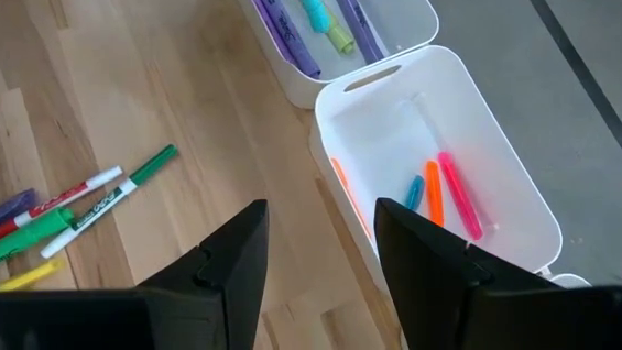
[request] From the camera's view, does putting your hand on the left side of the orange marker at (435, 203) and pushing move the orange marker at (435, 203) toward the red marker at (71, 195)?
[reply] No
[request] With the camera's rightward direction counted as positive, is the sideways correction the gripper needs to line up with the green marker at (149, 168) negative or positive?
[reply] Negative
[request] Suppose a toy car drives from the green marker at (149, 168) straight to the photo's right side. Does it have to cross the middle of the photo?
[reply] Yes
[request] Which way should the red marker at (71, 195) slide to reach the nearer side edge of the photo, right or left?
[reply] Left
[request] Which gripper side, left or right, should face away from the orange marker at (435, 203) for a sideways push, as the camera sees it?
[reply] Left
